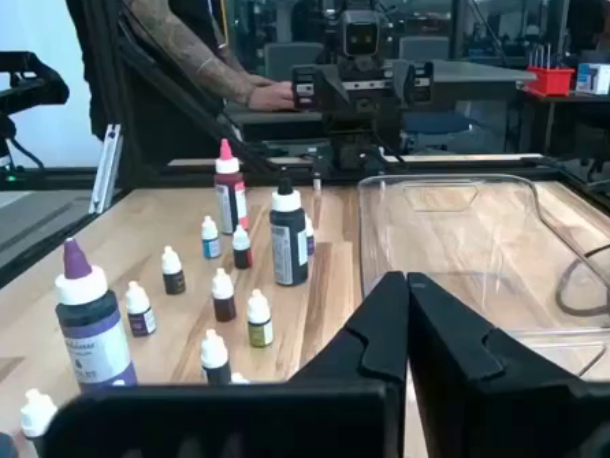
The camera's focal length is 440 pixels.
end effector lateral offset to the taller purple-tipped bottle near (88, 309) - 19 cm left
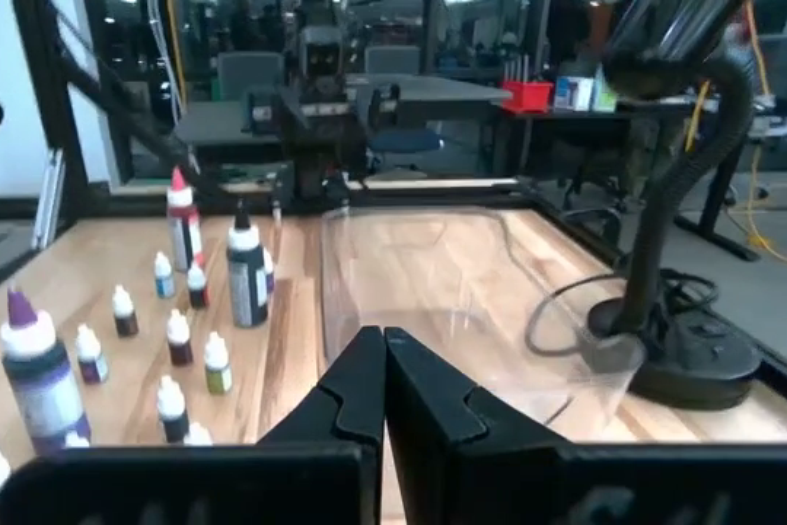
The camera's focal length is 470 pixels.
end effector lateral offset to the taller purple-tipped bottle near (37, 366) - 20 cm left
